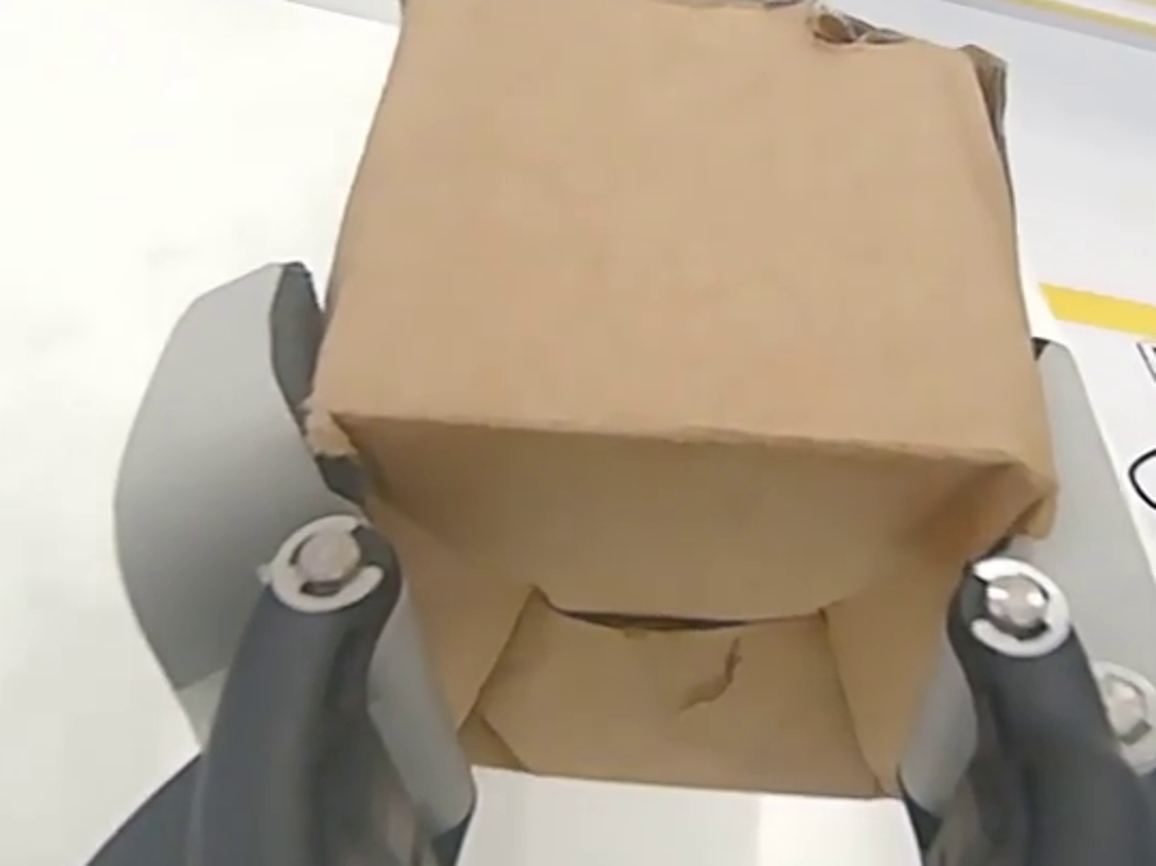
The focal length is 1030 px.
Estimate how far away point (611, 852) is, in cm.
24.9
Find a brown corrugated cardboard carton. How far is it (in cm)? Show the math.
Position in the image: (683, 380)
Edges: (317, 364), (1043, 414)
Apparent size = sqrt((1043 - 317)**2 + (414 - 364)**2) = 728 px
Physical size ~ 6.6 cm
Depth = focal length * physical size / apparent size = 1030 * 6.6 / 728 = 9.3 cm
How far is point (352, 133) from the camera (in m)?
0.479
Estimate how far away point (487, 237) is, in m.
0.104
